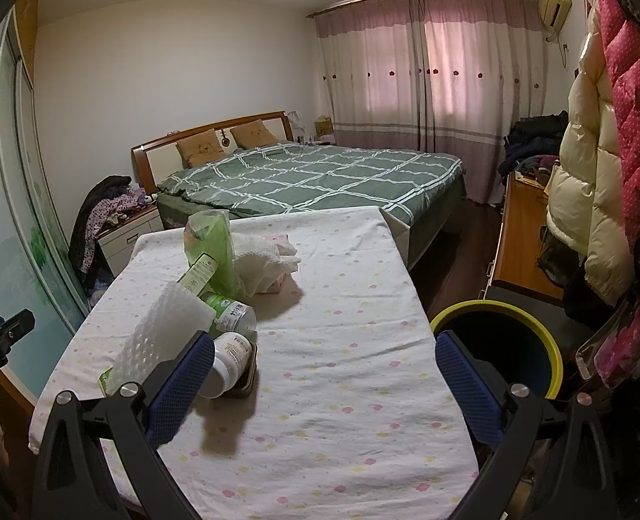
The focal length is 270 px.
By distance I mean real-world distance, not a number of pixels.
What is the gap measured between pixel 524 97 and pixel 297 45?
2935mm

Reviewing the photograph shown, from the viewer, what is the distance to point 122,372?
19.3cm

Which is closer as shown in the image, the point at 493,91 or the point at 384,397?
the point at 384,397

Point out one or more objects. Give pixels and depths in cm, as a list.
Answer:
- table (349, 410): 23.6 cm
- bin (501, 345): 38.7 cm

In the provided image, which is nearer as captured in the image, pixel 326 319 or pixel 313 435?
pixel 313 435

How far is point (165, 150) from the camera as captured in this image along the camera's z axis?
6.792 feet

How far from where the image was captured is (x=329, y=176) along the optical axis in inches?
64.72

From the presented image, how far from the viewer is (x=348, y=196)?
1.28 metres

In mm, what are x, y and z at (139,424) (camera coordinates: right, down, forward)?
(-52, 47, 53)

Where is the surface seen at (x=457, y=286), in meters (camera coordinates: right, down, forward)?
(0.904, 0.175, 1.593)

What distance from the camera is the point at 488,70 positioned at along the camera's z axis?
6.052ft

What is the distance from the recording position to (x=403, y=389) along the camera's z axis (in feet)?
0.81

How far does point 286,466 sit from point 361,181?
146.8 cm

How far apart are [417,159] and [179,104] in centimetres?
231.2

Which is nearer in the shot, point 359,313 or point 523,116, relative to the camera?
point 359,313

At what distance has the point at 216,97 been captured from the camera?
7.686 ft

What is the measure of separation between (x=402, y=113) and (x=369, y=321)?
10.321ft

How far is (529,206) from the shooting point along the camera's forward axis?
3.472ft
